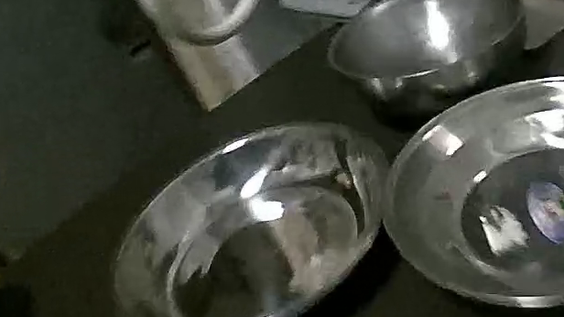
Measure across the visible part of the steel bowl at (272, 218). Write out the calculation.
Real size ≈ 15.3 cm
Edges: (120, 315), (382, 155)
Size in pixels = √((382 − 120)² + (315 − 155)²) = 307 px
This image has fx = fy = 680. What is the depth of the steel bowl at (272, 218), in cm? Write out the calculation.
Depth = focal length × real size / size in pixels = 680 × 15.3 / 307 = 33.9 cm
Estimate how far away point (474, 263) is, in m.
0.285
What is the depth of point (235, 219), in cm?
37.5
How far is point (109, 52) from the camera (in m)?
1.057
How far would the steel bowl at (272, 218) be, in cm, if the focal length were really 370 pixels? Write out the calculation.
Depth = focal length × real size / size in pixels = 370 × 15.3 / 307 = 18.4 cm
